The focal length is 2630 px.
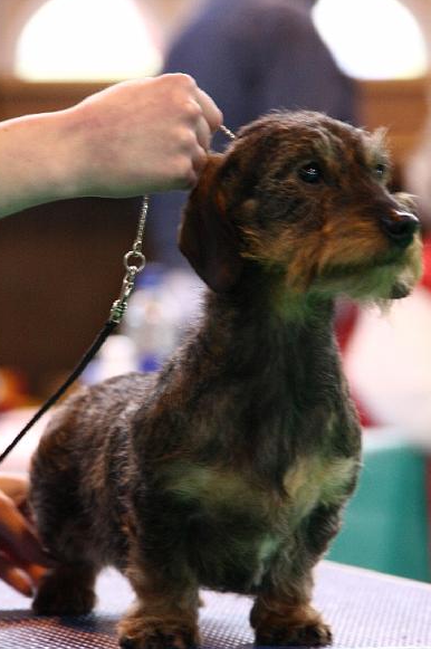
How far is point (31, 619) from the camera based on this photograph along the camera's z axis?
9.56 feet

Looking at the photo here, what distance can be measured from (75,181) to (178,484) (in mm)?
304

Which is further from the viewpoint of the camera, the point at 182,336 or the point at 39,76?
the point at 39,76

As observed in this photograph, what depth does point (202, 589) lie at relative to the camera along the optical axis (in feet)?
8.75

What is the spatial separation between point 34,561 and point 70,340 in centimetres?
1412

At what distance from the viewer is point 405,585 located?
11.6 ft

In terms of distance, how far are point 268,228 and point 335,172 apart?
0.09m

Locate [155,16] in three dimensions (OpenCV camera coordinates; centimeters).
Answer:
(-40, -209, 1782)

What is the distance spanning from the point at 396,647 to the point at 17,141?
61 centimetres

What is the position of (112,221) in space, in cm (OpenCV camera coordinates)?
(-67, -66, 1696)

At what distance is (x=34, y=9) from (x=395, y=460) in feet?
41.7

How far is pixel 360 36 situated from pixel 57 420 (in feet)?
50.1

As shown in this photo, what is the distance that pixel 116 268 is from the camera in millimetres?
16954

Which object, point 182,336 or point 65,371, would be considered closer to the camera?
point 182,336

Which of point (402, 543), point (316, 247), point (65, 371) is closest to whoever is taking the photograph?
point (316, 247)

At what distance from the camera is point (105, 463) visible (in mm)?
2747

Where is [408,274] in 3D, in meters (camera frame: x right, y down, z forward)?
(0.18, -0.05, 2.48)

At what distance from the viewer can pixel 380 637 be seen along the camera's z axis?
269 cm

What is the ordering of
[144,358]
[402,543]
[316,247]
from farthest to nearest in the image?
[144,358] → [402,543] → [316,247]

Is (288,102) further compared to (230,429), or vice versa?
(288,102)

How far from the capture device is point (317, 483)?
253cm

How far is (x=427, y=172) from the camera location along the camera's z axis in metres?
6.48

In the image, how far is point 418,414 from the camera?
5562 millimetres
